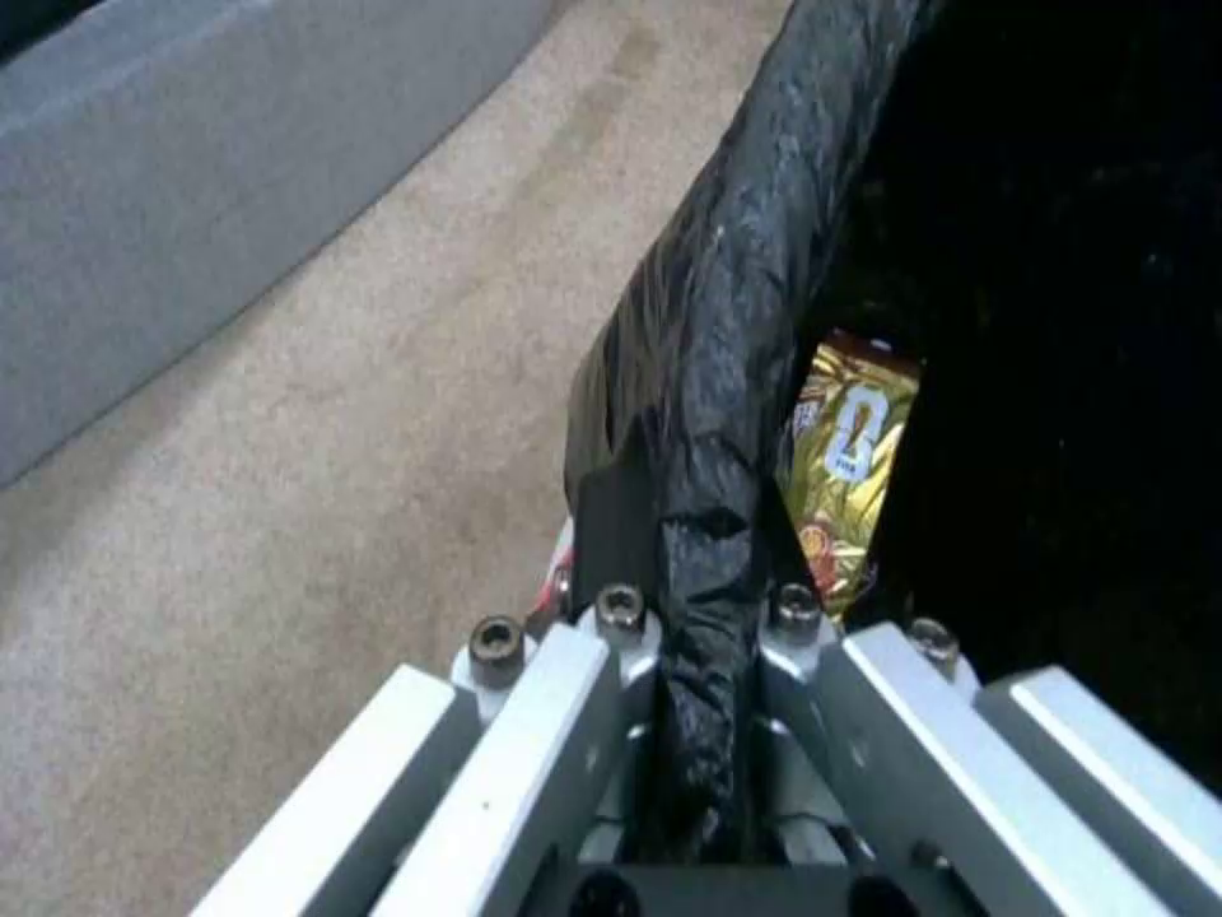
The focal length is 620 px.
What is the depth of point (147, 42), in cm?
37.7
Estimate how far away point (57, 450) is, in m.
0.440
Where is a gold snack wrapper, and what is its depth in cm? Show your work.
Pixel: (859, 392)
Edge pixels: (793, 464), (886, 490)
Size in pixels = sqrt((886 - 793)^2 + (490 - 464)^2) = 97 px
Real size: about 3.9 cm
Distance from the camera = focal length * real size / size in pixels = 620 * 3.9 / 97 = 24.9 cm
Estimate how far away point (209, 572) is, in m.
0.419
